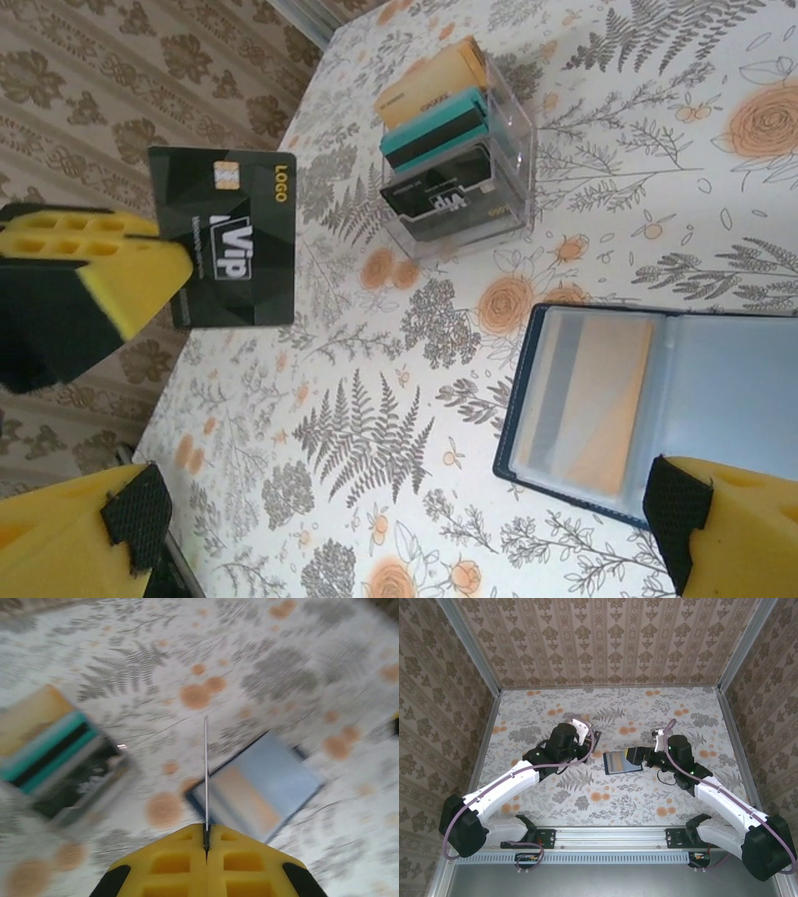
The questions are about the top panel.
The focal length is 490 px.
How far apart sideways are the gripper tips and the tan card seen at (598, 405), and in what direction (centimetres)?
right: 9.7
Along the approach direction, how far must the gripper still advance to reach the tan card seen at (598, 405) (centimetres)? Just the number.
12.5
